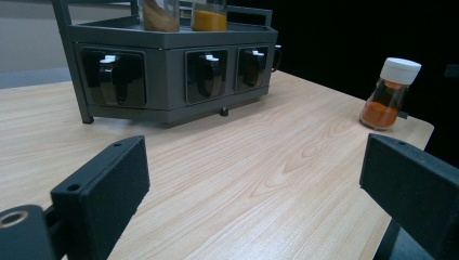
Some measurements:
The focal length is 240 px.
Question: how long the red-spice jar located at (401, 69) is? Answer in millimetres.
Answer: 143

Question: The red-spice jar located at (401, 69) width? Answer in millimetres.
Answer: 54

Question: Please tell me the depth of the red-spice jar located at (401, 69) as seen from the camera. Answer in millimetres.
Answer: 434

